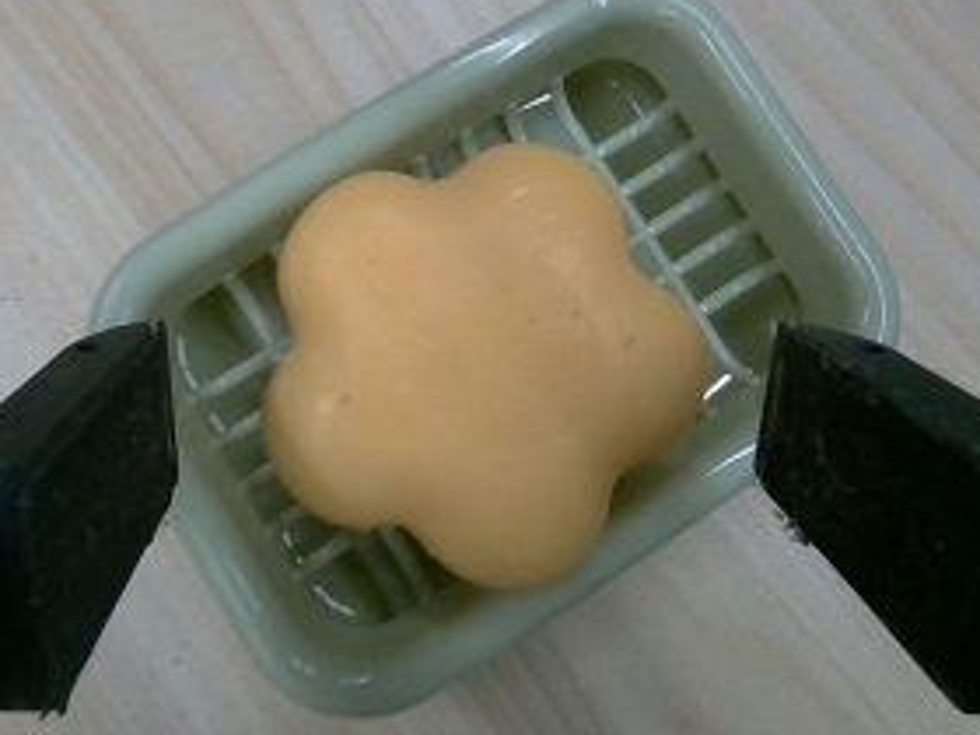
Q: how long the ribbed green soap dish in real life
Give it in centimetres. A rough figure will do. Don't use digits.
A: twelve centimetres
Q: Width across the ribbed green soap dish, please. Give it in centimetres. A rough figure will do. Don't use digits.
A: nine centimetres
Q: Work out how far the glossy flower-shaped orange soap is from the camera's viewpoint. Give it in centimetres. A rough figure will do. Don't use digits.
A: ten centimetres
